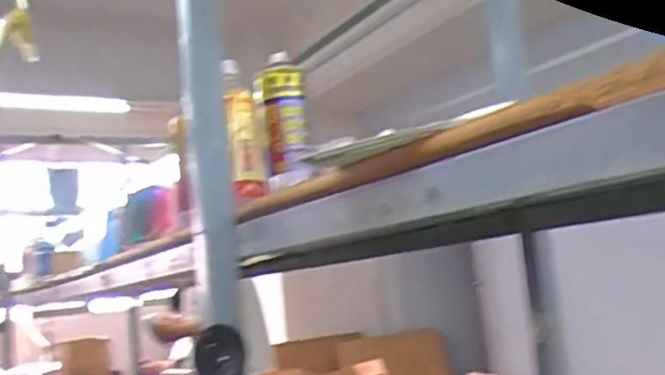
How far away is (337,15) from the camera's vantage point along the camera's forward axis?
2.059 meters

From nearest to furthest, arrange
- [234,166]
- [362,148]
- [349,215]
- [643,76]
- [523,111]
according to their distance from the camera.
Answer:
1. [643,76]
2. [523,111]
3. [362,148]
4. [349,215]
5. [234,166]

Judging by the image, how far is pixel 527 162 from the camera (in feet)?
1.031

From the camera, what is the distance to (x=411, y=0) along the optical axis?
141.5cm

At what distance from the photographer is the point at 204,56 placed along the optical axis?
62.8cm

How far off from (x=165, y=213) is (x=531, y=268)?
0.483 metres

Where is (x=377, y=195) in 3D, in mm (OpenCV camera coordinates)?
(29, 5, 420)

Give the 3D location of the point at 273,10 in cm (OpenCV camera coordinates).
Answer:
(-16.8, -50.4, 184.2)

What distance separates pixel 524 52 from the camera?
88.0 cm

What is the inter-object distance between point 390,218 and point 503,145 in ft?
0.374

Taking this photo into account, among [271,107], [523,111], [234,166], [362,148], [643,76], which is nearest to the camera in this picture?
[643,76]

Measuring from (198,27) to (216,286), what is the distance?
250 mm

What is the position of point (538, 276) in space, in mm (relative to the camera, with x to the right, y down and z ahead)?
(260, 112, 814)

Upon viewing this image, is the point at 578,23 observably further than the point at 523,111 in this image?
Yes

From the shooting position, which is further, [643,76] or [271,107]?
[271,107]

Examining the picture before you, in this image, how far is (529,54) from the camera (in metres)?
0.879

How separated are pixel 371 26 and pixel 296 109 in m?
0.689

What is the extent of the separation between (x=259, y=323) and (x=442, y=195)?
2559 mm

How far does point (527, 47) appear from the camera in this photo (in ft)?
2.877

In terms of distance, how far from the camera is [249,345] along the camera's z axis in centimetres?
277.5

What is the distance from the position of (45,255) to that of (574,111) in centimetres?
190.5

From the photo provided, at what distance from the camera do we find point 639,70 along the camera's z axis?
0.266m

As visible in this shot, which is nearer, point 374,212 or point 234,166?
point 374,212
